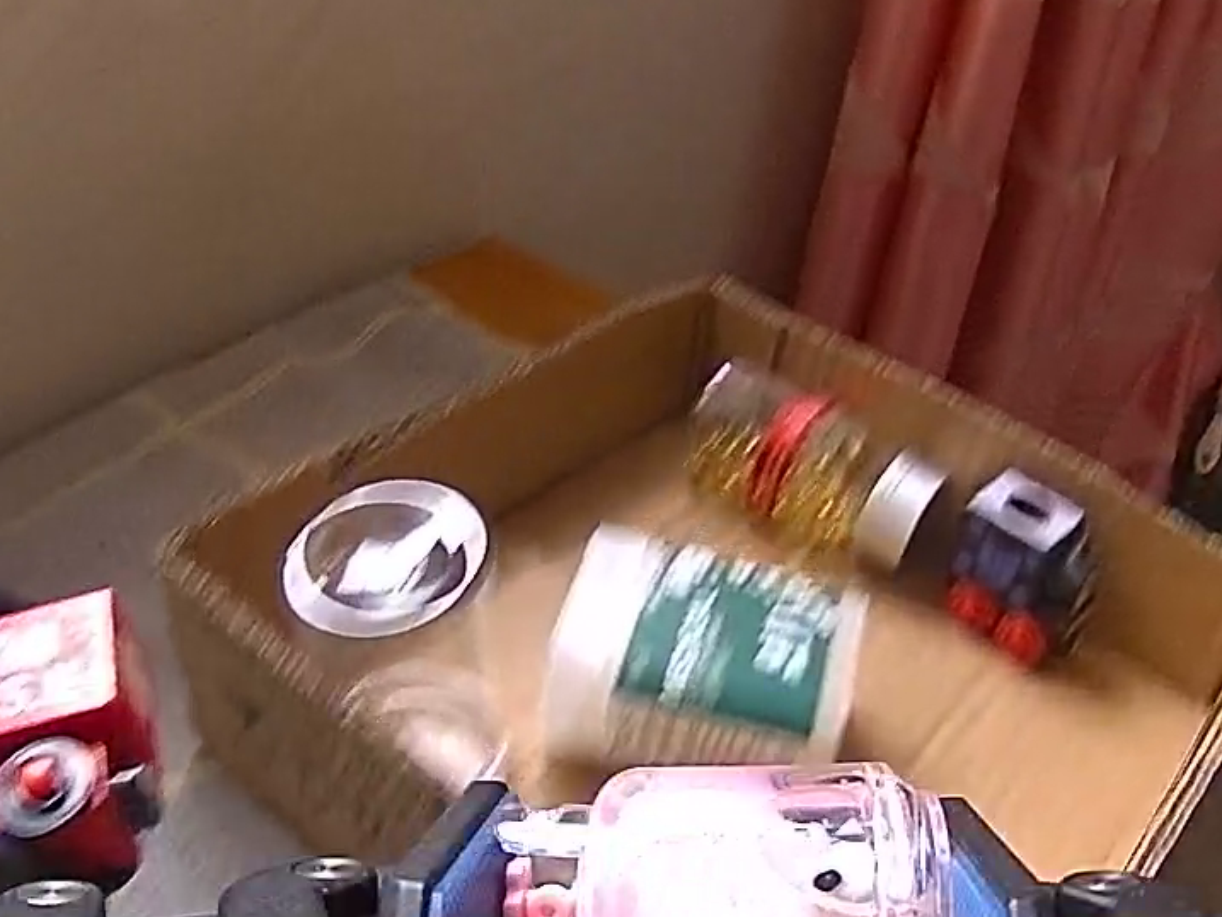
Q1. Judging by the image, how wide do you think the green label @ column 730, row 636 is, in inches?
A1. Approximately 2.1 inches.

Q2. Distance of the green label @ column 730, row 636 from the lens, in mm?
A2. I'd say 349 millimeters.

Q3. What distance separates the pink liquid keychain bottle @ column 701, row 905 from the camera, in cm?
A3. 11.9 centimeters from the camera.

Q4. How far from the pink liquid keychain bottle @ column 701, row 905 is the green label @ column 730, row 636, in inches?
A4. It's about 9.1 inches.

